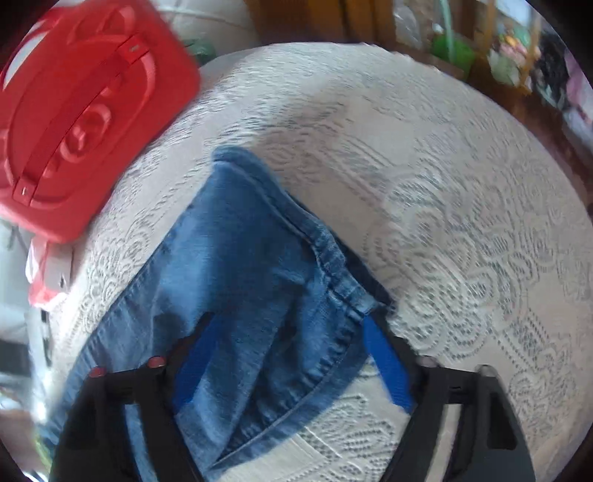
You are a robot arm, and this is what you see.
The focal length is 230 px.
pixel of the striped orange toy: Not in frame.
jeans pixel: <241, 260>
